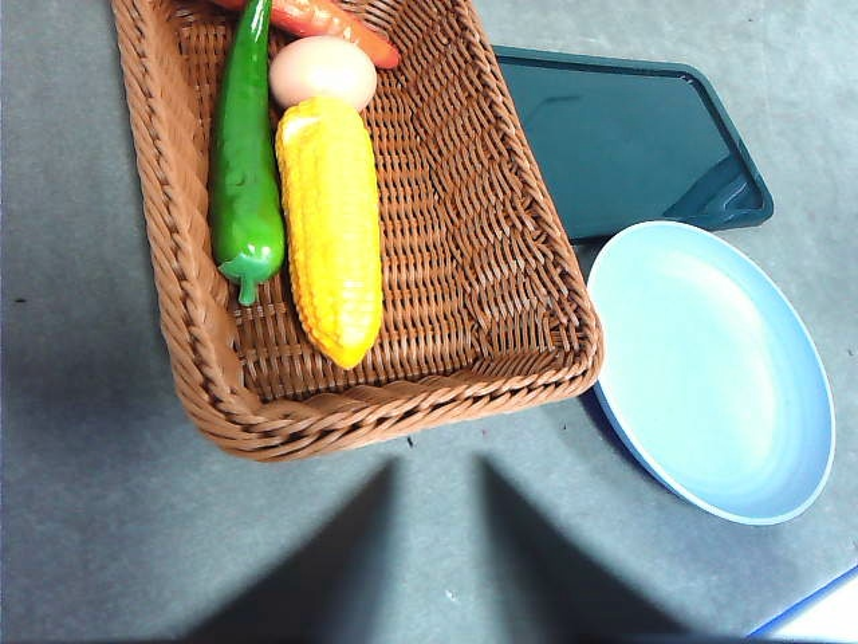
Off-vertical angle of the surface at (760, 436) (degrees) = 85
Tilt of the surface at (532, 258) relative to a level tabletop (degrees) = 55
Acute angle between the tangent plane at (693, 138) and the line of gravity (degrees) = 90
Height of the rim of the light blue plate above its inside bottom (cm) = 2.7
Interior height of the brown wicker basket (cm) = 5.5
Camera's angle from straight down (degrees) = 34
